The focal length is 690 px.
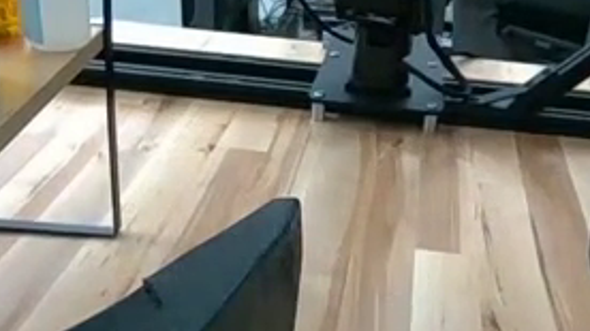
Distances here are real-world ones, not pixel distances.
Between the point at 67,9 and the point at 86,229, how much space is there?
17.6cm

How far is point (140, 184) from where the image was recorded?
581 millimetres

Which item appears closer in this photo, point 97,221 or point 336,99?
point 97,221

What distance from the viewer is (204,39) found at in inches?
32.79

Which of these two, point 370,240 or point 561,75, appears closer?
point 370,240

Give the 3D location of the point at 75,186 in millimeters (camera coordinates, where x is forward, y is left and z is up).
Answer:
(577, 169, -15)

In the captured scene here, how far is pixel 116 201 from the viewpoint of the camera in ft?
1.704

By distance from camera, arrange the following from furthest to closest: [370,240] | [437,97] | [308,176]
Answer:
[437,97] → [308,176] → [370,240]

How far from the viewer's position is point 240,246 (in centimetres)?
8.8

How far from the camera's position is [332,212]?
1.802 feet

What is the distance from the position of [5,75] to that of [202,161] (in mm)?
248

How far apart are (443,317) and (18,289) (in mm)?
270

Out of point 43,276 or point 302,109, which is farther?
point 302,109

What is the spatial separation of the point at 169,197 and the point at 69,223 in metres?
0.074

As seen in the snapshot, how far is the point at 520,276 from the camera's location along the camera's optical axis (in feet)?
1.578

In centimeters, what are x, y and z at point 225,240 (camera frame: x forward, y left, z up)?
(9.1, 0.8, -0.9)

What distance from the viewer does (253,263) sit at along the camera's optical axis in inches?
3.26

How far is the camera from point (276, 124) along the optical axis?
0.676m

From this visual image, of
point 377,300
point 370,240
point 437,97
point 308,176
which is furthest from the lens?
point 437,97

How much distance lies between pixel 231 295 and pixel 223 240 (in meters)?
0.017

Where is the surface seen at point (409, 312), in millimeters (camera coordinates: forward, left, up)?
(450, -75, -95)

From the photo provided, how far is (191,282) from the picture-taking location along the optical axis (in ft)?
0.257
